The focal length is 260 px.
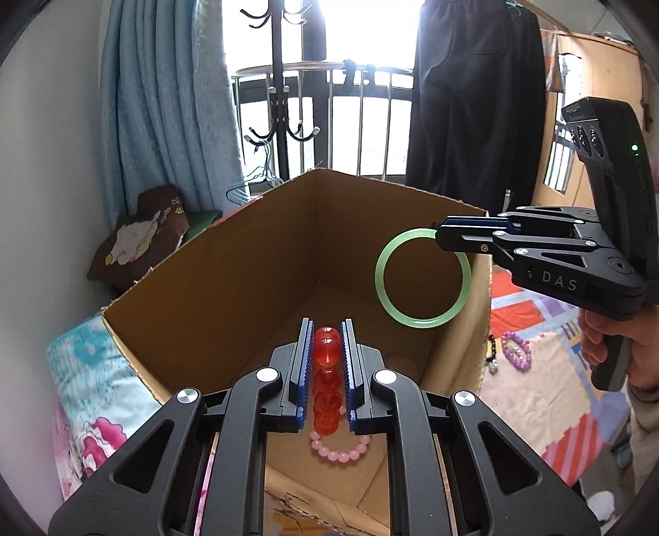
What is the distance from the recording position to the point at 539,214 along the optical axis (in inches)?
5.70

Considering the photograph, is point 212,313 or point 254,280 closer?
point 212,313

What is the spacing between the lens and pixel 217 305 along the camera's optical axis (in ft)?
0.80

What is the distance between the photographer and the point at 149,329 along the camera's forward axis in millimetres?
172

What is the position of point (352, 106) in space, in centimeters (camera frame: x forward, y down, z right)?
(92.9, -68.3, 10.0)

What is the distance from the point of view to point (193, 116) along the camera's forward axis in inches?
25.55

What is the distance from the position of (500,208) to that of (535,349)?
1.676ft

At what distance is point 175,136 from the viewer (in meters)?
0.68

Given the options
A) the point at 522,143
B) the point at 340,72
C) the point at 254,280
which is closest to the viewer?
the point at 254,280

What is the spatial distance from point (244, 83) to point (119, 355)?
3.387ft

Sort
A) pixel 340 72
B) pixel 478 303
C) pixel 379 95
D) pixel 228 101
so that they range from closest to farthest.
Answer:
pixel 478 303 → pixel 228 101 → pixel 340 72 → pixel 379 95

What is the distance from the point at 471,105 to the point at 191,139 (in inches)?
35.72

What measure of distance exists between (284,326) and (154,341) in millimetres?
223

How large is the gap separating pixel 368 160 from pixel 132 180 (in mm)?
1036

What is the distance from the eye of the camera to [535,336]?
351mm

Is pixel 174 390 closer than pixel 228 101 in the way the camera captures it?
Yes

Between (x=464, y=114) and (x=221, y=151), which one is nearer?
(x=464, y=114)

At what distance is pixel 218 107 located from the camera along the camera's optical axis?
0.69 m

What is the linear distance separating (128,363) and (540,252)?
0.23 metres

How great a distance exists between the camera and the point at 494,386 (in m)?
0.29

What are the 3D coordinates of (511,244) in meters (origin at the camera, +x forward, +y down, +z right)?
(0.118, -0.014, 0.103)

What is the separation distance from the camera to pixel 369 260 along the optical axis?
14.84 inches

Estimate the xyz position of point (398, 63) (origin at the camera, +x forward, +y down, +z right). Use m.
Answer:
(0.840, -0.902, 0.311)
